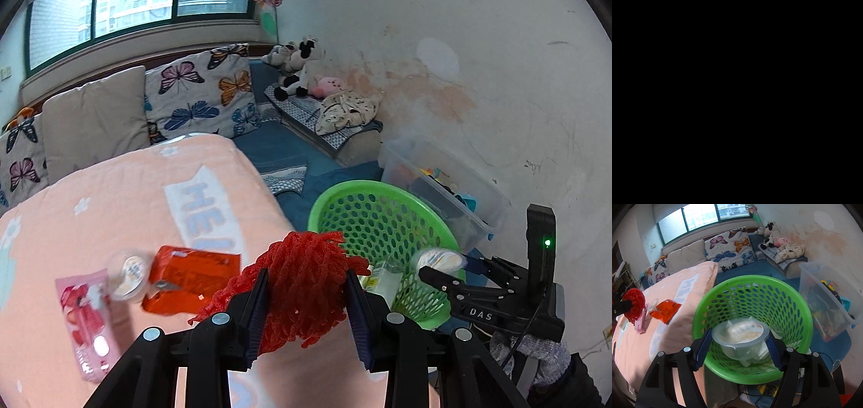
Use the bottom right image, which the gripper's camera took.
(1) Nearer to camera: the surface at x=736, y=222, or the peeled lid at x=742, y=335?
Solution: the peeled lid at x=742, y=335
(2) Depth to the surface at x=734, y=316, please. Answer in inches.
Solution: 14.1 inches
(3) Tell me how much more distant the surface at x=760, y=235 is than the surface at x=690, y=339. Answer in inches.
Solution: 32.2 inches
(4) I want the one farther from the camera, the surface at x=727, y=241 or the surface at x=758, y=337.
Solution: the surface at x=727, y=241
